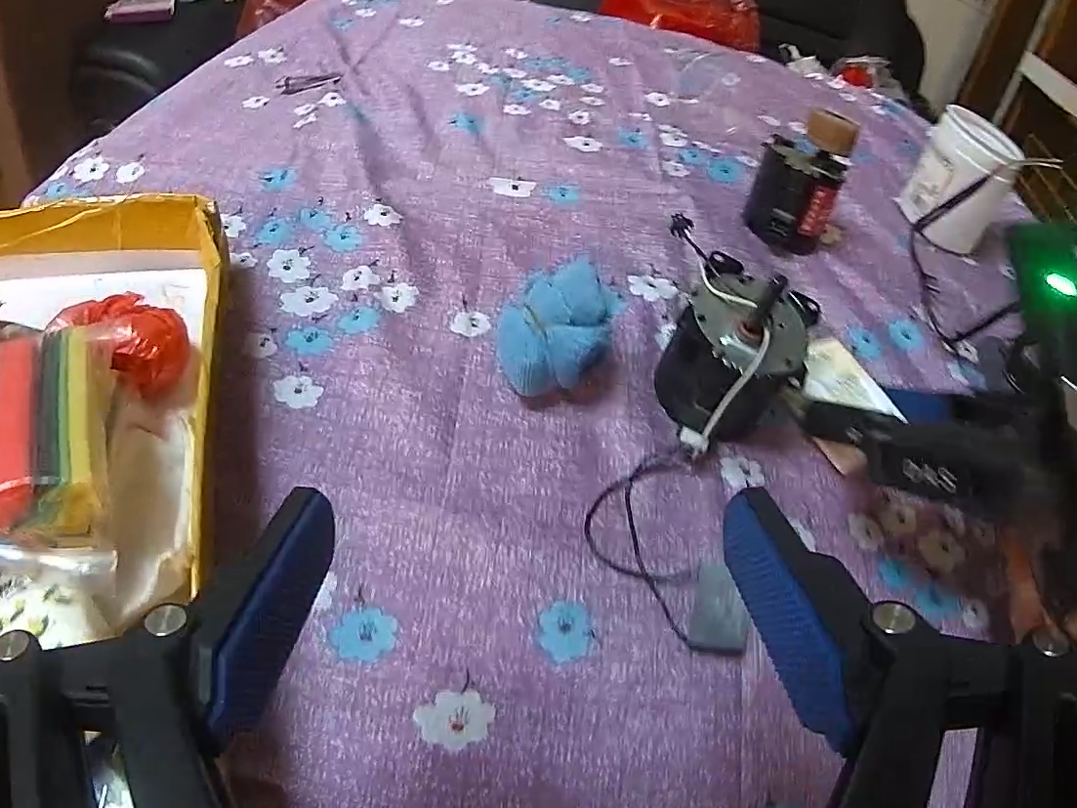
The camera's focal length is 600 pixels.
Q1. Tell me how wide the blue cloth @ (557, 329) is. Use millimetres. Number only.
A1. 58

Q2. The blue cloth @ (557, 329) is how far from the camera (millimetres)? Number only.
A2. 249

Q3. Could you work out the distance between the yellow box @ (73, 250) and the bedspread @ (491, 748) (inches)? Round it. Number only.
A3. 12

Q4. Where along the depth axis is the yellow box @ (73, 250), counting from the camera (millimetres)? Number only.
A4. 251

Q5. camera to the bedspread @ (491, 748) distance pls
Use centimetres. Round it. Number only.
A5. 16

